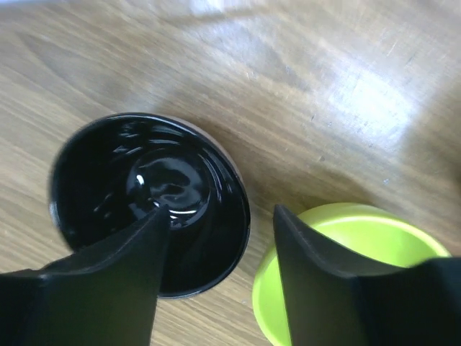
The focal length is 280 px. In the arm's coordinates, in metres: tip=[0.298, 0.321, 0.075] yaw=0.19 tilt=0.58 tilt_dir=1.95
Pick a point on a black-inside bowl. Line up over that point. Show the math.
Black-inside bowl: pixel (127, 165)
Going straight down, the gripper lands at: (226, 197)
Offset right in the picture: about -0.069 m
Offset up in the picture: about 0.014 m
Picture right, in the arm's axes = (cos(yaw), sin(yaw)) = (cos(0.19), sin(0.19)) = (0.982, 0.189)
Picture up, in the arm's axes = (-sin(yaw), cos(yaw)) = (-0.189, 0.982)
Move = offset right * picture right + offset up * picture up = -0.069 * (0.982, 0.189) + 0.014 * (-0.189, 0.982) = (-0.070, 0.001) m
New position = tip + move = (0.298, 0.321) + (-0.070, 0.001) = (0.228, 0.322) m
Distance to move = sqrt((-0.070)^2 + 0.001^2) = 0.070 m
Lined up already (within 0.02 m)? 0.070 >= 0.02, so no
